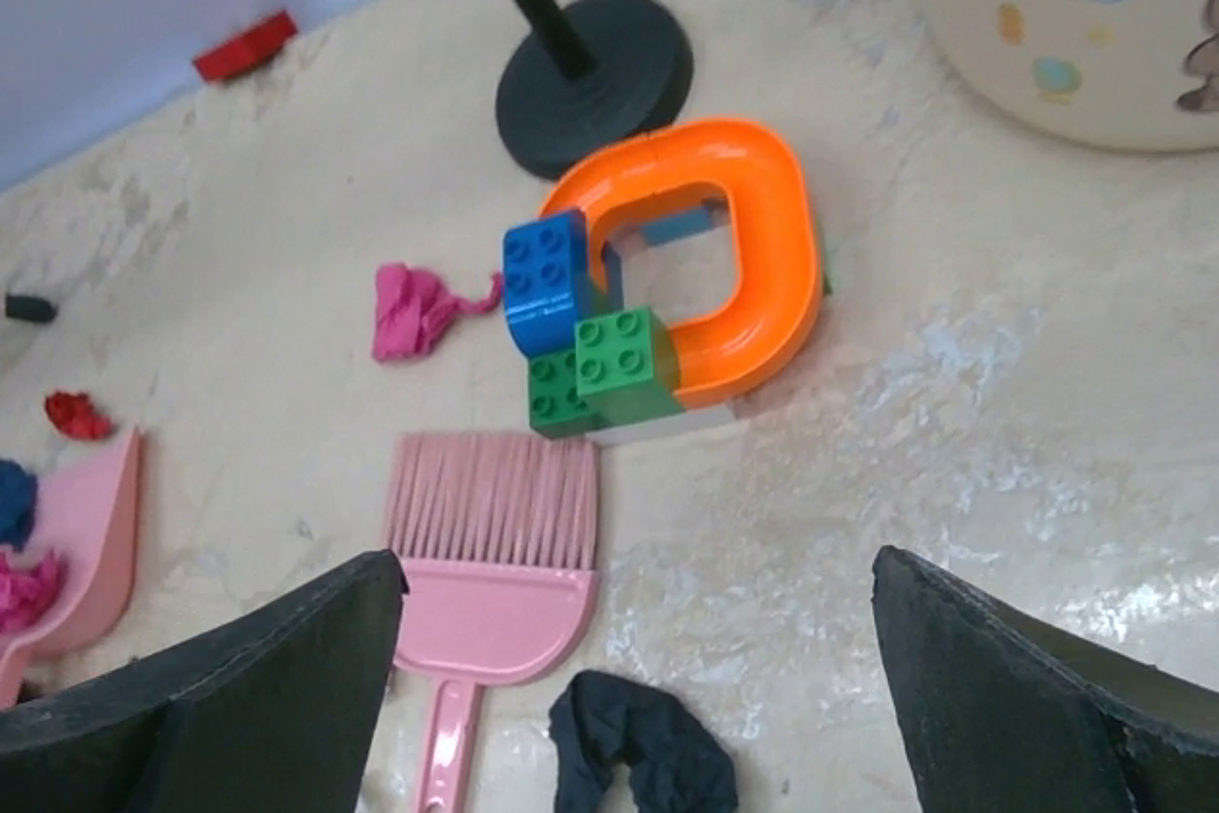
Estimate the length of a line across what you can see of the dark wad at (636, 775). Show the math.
Physical size ≈ 7.0 cm
Edge pixels: (557, 751), (737, 807)
Size in pixels = √((737 - 557)² + (807 - 751)²) = 189 px
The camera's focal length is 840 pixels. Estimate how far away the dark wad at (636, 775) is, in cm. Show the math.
Distance from the camera = focal length × physical size / size in pixels = 840 × 7.0 / 189 = 31.1 cm
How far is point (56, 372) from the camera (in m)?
0.558
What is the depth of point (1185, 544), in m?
0.281
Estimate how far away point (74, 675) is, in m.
0.469
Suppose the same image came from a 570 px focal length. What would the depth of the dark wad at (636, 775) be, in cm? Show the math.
Distance from the camera = focal length × physical size / size in pixels = 570 × 7.0 / 189 = 21.1 cm
